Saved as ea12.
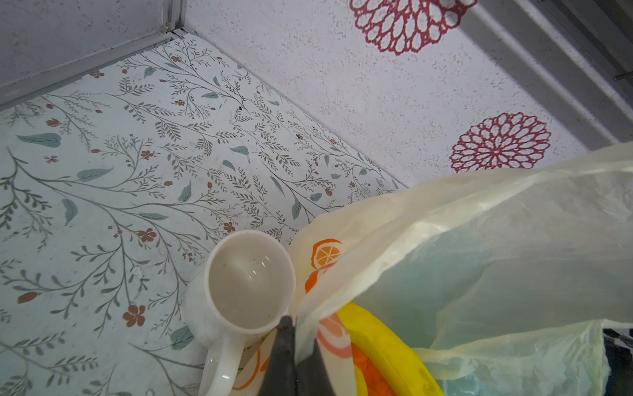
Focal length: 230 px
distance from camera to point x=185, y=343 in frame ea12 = 0.210 m.
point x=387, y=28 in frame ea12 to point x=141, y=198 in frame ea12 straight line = 0.479 m.
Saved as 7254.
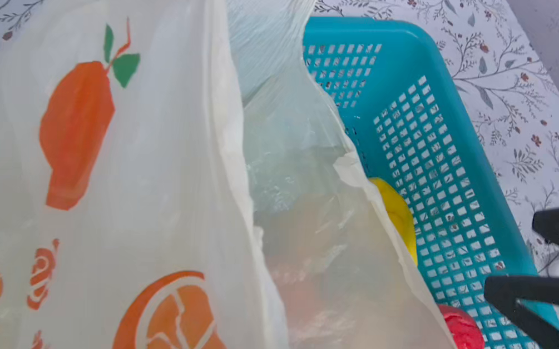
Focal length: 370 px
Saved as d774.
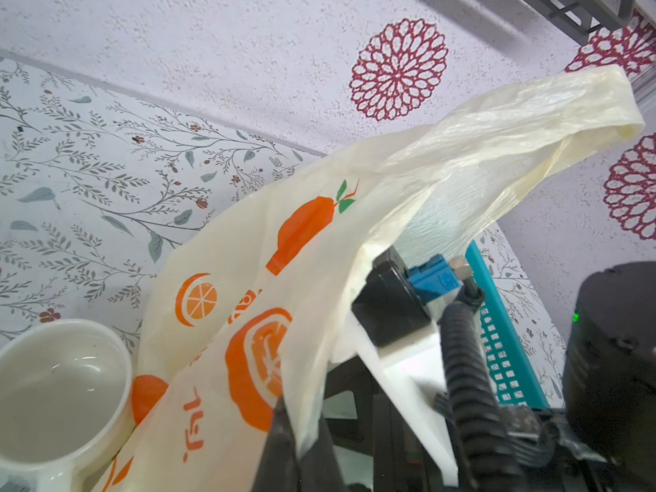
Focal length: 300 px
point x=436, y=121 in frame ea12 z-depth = 0.520 m.
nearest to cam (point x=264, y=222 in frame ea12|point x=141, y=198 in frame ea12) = Point x=141, y=198 in frame ea12.
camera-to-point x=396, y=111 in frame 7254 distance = 0.410 m.
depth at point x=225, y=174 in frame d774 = 0.446 m.
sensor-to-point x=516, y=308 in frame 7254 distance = 0.194 m.
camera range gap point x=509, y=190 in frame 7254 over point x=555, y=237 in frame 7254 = 0.208 m.
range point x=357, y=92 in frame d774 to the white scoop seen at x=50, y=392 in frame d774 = 0.554 m.
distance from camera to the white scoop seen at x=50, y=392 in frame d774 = 0.224 m.
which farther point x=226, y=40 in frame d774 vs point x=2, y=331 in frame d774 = Point x=226, y=40 in frame d774.
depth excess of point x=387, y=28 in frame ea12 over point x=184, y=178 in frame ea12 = 0.142 m.
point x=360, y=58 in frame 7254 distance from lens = 0.374 m.
